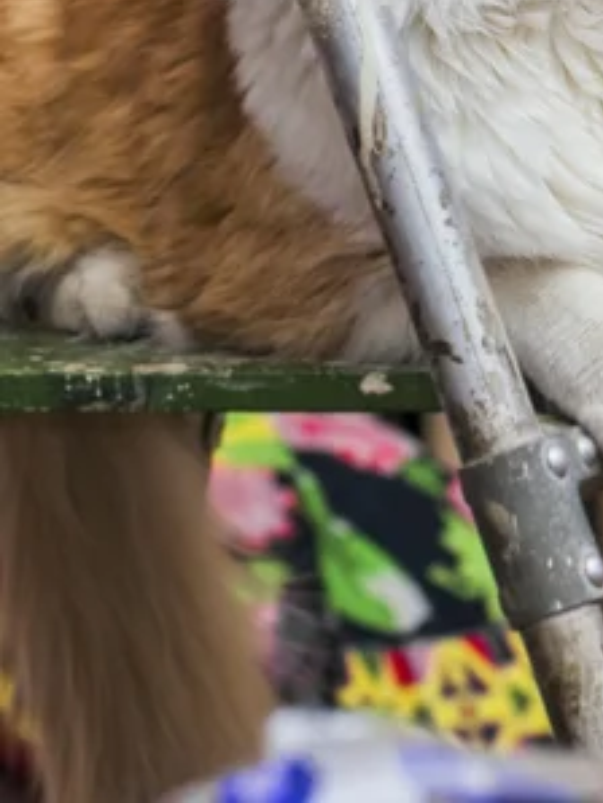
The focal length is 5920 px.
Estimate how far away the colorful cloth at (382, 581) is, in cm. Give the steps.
Opposite edges: (225, 424), (551, 738)
Real size ~ 16.1 cm
Size in pixels = sqrt((551 - 225)**2 + (738 - 424)**2) = 453 px
Distance from the camera = focal length * real size / size in pixels = 5920 * 16.1 / 453 = 210.4 cm
